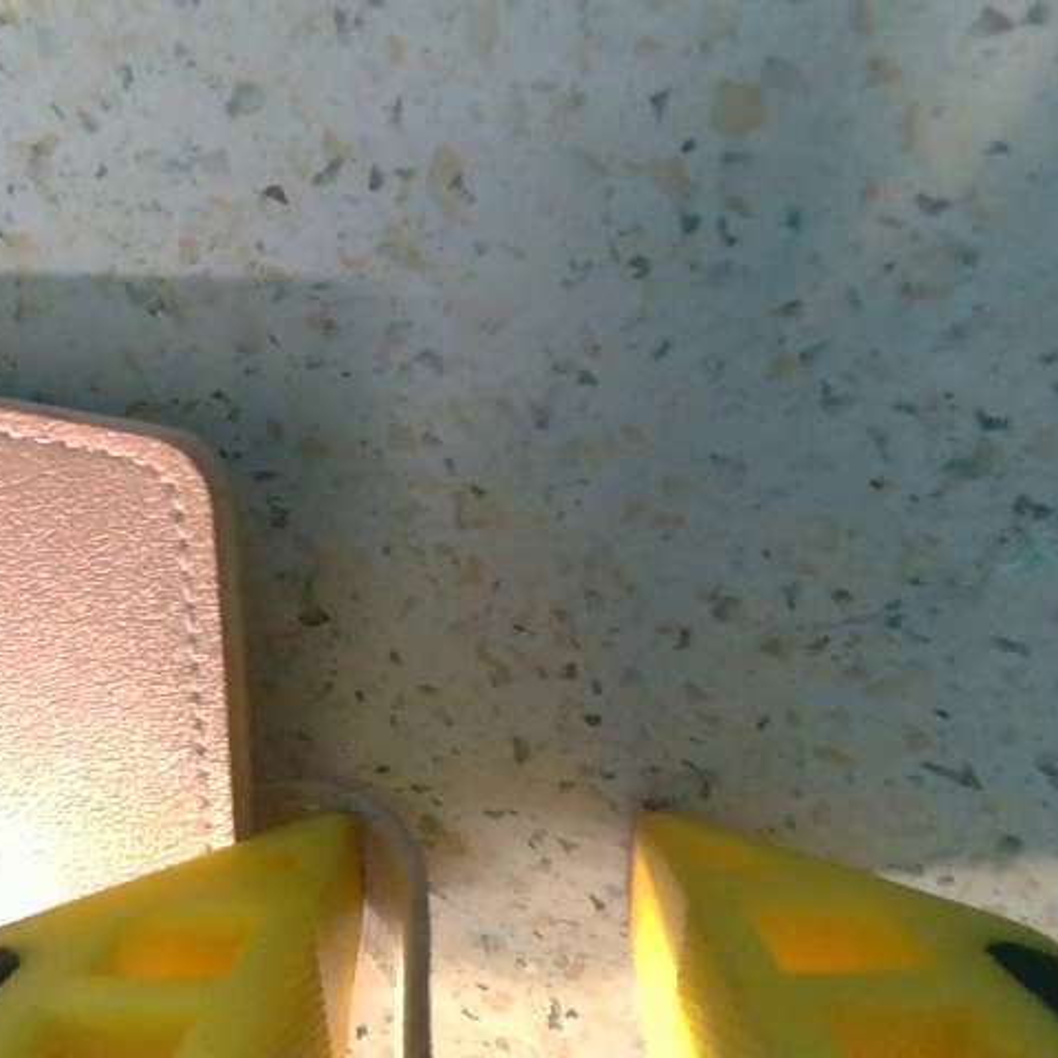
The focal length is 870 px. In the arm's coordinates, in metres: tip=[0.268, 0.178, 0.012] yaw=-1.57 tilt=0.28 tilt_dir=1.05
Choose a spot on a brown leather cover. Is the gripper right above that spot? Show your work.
Brown leather cover: pixel (5, 605)
Spot straight below the gripper: (502, 835)
Gap right in the image: about -0.057 m
Gap up in the image: about 0.024 m
Image right, in the arm's axes = (cos(yaw), sin(yaw)) = (cos(-1.57), sin(-1.57)) = (0.001, -1.000)
Image up, in the arm's axes = (-sin(yaw), cos(yaw)) = (1.000, 0.001)
Move = gap right * image right + gap up * image up = -0.057 * (0.001, -1.000) + 0.024 * (1.000, 0.001) = (0.024, 0.057) m
New position = tip + move = (0.268, 0.178) + (0.024, 0.057) = (0.292, 0.235) m
Length of the move = sqrt(0.024^2 + 0.057^2) = 0.062 m
Lined up (within 0.02 m)? 0.062 >= 0.02, so no
